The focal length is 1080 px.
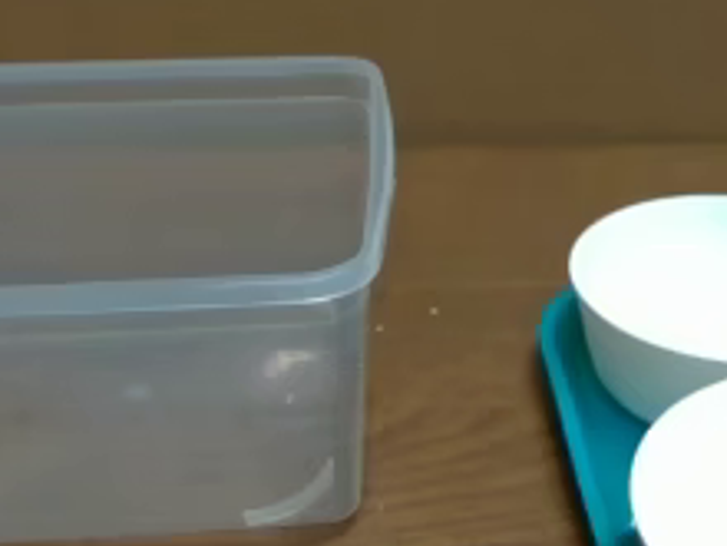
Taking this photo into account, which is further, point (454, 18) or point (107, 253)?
point (454, 18)

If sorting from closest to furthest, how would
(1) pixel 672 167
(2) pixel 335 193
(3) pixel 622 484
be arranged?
(3) pixel 622 484, (2) pixel 335 193, (1) pixel 672 167

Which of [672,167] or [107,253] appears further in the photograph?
[672,167]

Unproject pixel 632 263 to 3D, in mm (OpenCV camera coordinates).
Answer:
(108, -4, 418)

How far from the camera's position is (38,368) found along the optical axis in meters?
0.31

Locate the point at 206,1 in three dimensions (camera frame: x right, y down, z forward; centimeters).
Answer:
(-8.2, -14.6, 59.6)

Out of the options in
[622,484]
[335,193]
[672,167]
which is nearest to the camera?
[622,484]

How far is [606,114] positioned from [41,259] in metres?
0.31

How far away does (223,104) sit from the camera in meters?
0.43

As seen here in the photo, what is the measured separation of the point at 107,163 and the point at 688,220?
238 mm

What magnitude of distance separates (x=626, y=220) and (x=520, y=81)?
20.6cm

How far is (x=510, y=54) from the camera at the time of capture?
59.2 centimetres

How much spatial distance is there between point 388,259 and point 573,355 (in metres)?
0.12

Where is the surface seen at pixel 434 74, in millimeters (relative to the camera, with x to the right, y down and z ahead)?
(42, -111, 602)

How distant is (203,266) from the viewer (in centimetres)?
47.9

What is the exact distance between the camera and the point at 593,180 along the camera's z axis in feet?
1.86

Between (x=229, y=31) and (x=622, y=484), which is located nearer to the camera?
(x=622, y=484)

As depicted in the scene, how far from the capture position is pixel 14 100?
444mm

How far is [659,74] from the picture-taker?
58.9cm

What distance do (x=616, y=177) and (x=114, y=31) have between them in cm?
28.6

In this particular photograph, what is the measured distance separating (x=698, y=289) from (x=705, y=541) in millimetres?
148

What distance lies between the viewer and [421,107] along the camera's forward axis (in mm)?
613

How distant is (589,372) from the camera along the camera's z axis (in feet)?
1.35
